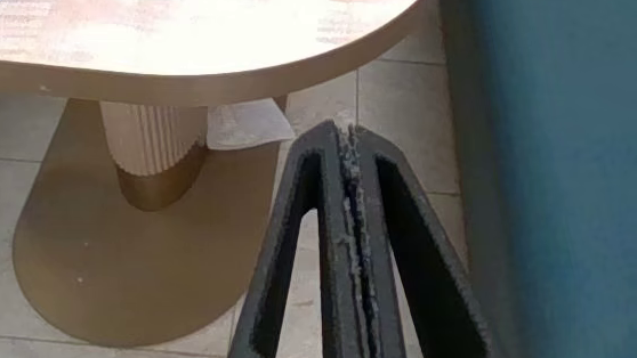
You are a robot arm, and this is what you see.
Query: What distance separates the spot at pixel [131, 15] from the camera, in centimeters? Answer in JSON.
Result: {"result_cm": 35.1}
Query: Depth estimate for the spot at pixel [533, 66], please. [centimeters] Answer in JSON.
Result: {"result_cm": 80.6}
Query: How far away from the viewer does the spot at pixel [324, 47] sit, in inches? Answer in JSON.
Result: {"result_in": 13.5}
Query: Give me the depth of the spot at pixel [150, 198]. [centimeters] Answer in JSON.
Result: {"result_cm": 116.6}
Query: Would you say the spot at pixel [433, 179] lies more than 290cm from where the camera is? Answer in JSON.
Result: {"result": false}
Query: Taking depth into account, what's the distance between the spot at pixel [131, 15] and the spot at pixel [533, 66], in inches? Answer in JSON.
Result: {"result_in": 22.0}
